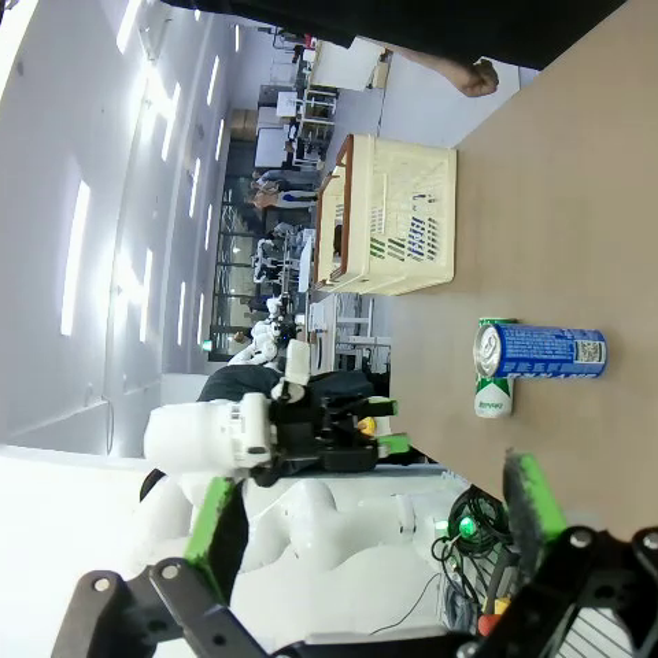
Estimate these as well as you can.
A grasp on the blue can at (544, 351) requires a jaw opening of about 5 centimeters.
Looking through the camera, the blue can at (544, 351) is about 45 centimeters away.
